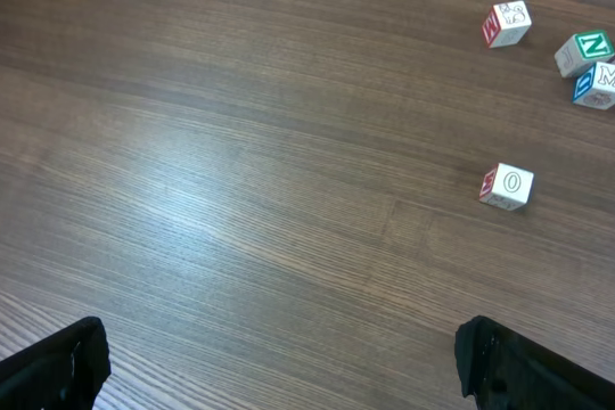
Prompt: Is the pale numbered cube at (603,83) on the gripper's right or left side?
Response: right

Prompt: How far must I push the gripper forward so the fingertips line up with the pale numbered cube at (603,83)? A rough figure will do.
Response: about 30 cm

